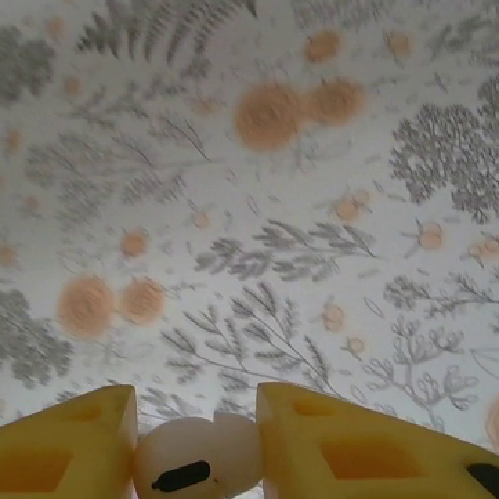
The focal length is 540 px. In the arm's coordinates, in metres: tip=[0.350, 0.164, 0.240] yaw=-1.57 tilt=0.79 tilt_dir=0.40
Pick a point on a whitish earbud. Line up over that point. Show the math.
Whitish earbud: pixel (184, 474)
Where the gripper would land: (197, 408)
Error right in the picture ≈ 0.001 m
Error up in the picture ≈ -0.009 m
Picture right, in the arm's axes = (cos(yaw), sin(yaw)) = (cos(-1.57), sin(-1.57)) = (0.001, -1.000)
Picture up, in the arm's axes = (-sin(yaw), cos(yaw)) = (1.000, 0.001)
Move = error right × picture right + error up × picture up = 0.001 × (0.001, -1.000) + (-0.009) × (1.000, 0.001) = (-0.009, -0.001) m
Goal = tip + move = (0.350, 0.164) + (-0.009, -0.001) = (0.341, 0.163) m
Length of the move = √((-0.009)² + (-0.001)²) = 0.009 m
Lined up before moving (within 0.02 m)? 0.009 < 0.02, so yes
